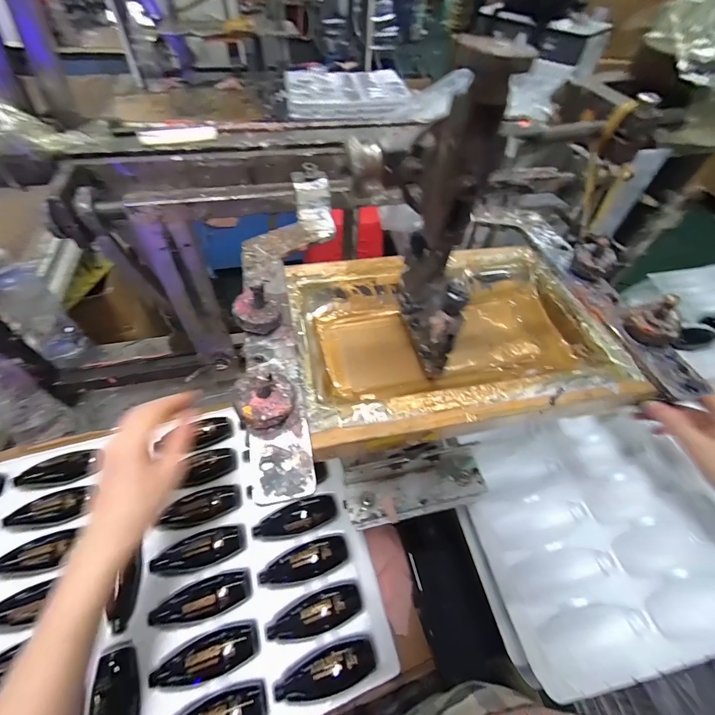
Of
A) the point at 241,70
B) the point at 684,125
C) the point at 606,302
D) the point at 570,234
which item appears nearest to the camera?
the point at 684,125

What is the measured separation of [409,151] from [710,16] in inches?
7.59

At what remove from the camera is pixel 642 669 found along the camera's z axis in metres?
0.311

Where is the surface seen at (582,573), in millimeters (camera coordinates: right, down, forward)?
(236, 228, 364)

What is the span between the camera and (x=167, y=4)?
1339 mm

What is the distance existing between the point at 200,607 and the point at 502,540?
1.084 ft

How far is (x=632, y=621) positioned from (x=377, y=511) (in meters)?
0.275

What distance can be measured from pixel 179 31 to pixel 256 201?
5.736 feet

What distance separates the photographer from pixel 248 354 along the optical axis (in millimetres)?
222

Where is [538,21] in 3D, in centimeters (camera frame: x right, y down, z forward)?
(77.5, -143.9, 148.2)

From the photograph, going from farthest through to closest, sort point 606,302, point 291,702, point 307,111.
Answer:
point 307,111
point 291,702
point 606,302

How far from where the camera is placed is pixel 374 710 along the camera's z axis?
442mm

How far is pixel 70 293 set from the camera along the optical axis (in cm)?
111.2

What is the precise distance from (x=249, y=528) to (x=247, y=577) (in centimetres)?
5.1

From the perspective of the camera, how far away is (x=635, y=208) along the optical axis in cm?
53.0

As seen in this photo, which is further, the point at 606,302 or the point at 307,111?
the point at 307,111

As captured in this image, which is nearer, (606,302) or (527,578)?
(606,302)

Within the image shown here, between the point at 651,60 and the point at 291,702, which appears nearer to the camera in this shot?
the point at 651,60

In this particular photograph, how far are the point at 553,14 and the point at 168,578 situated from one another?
2433mm

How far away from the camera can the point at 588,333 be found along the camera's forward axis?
0.262 metres

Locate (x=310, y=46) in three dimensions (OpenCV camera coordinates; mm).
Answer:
(-210, -1389, 1544)

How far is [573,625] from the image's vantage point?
0.338 meters

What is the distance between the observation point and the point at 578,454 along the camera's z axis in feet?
1.420
